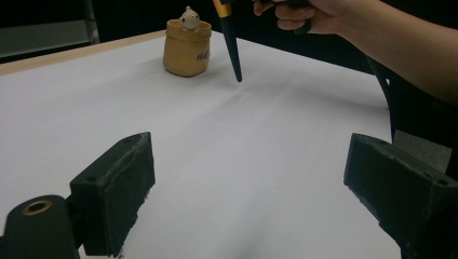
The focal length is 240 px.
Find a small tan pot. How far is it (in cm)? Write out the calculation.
Pixel: (186, 48)
Opposite edges: (184, 76), (188, 31)
Size in the image = sqrt((188 - 184)^2 + (76 - 31)^2) = 45 px
Real size: about 7.1 cm
Depth = focal length * real size / size in the image = 240 * 7.1 / 45 = 37.9 cm
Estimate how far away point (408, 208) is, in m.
0.071
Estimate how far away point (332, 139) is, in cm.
31.1
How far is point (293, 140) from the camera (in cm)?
29.8
